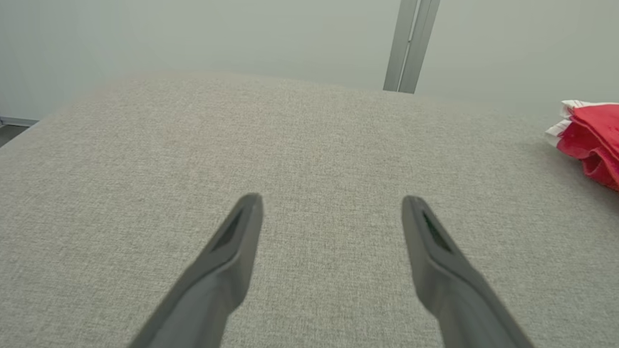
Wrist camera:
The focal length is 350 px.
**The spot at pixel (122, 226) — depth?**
23.2 cm

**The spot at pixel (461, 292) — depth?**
6.9 cm

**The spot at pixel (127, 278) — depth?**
20.2 cm

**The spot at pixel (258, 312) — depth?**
19.0 cm

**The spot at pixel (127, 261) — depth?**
21.1 cm

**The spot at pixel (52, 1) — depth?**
77.0 cm

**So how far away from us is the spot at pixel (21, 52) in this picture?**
84.1 cm

